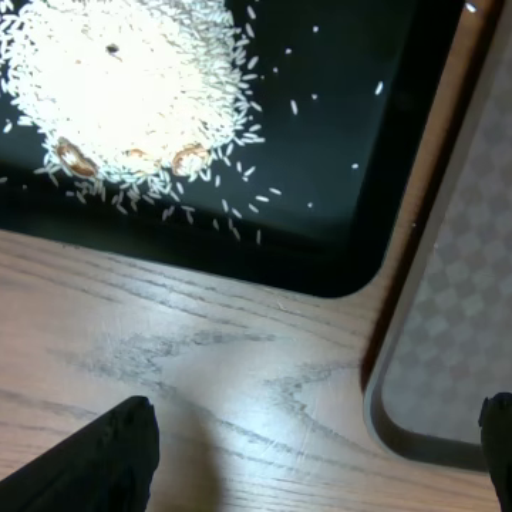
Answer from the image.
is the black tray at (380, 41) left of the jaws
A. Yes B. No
B

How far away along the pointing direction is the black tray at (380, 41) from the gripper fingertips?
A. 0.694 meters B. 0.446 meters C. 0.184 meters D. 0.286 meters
C

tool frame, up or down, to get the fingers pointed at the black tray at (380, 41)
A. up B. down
A

